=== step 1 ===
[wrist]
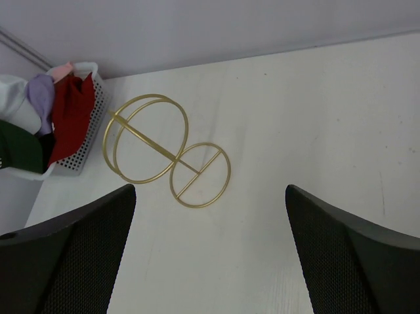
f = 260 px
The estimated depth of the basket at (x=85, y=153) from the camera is 71.2 cm.
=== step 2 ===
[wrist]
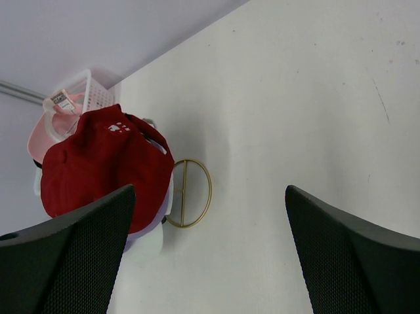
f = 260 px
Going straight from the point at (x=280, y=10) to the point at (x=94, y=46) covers 46.7 cm.
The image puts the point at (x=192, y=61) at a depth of 60.7 cm.
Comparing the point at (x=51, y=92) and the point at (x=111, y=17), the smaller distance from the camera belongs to the point at (x=111, y=17).
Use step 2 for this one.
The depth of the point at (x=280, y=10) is 48.3 cm.
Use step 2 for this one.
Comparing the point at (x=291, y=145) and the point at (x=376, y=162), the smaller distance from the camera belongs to the point at (x=376, y=162).
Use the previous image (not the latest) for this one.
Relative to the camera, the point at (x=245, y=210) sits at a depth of 47.5 cm.
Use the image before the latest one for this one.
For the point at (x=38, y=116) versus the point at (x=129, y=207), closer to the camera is the point at (x=129, y=207).
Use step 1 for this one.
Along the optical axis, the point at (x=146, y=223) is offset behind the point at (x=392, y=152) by 15.9 cm.
